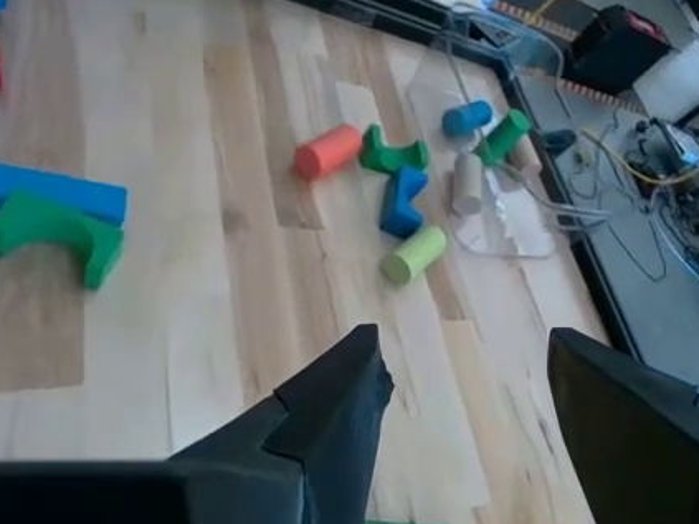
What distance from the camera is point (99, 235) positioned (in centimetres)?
33.4

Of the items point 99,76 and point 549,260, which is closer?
point 99,76

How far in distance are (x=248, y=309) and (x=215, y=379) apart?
0.055 meters

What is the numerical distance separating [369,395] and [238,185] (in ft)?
1.201

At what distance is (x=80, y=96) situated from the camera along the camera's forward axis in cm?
41.0

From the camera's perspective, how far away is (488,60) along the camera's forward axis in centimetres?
71.3

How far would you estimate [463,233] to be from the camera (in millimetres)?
528

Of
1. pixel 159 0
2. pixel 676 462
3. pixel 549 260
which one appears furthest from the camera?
pixel 549 260

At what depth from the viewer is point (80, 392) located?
31.7 centimetres

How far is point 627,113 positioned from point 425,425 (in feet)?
10.822

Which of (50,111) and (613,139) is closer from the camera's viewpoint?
(50,111)

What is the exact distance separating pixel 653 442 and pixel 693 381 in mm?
2510

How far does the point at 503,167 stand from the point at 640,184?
2.576 metres

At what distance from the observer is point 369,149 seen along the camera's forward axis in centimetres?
49.9

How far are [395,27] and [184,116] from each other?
12.63 inches

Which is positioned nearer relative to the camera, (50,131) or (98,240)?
(98,240)

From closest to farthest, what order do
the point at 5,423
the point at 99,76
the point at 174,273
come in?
the point at 5,423 < the point at 174,273 < the point at 99,76

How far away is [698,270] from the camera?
8.493 ft

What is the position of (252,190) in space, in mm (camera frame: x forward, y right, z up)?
(439, -75, 56)

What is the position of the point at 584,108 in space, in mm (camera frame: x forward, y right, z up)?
(2825, 1307, 859)

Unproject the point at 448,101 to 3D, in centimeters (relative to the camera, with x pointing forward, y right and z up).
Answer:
(59.3, 11.3, 18.1)

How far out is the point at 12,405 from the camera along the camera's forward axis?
0.301 metres

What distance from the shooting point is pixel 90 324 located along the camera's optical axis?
1.103ft
